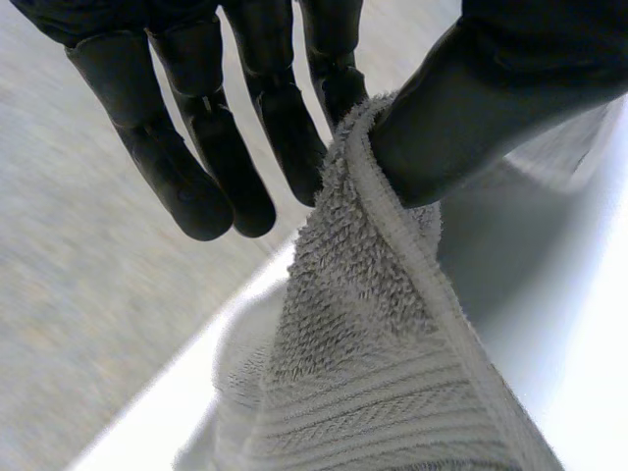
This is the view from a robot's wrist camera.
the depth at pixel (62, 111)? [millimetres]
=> 506 mm.
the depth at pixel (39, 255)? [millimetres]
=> 487 mm.
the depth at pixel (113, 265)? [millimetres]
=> 530 mm.
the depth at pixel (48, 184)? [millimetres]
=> 495 mm.
